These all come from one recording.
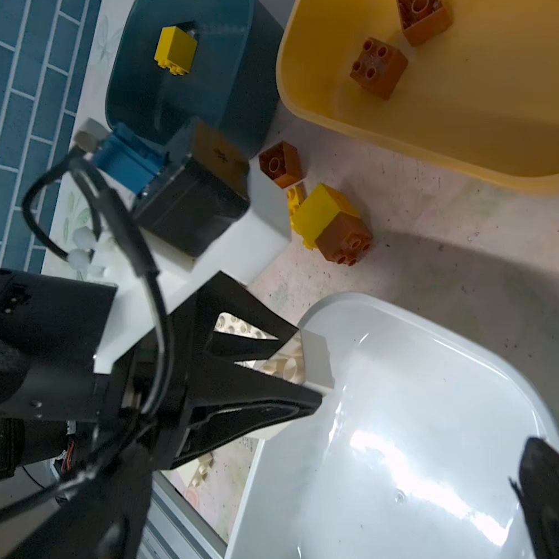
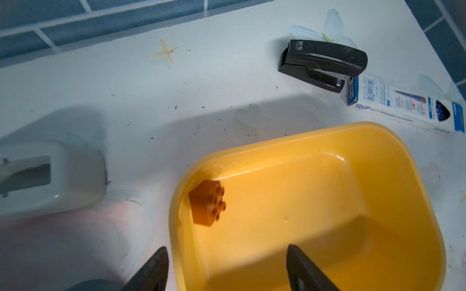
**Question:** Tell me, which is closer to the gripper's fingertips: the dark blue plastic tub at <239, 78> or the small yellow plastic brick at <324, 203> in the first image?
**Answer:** The small yellow plastic brick.

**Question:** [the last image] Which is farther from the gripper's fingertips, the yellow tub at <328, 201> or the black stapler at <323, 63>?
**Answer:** The black stapler.

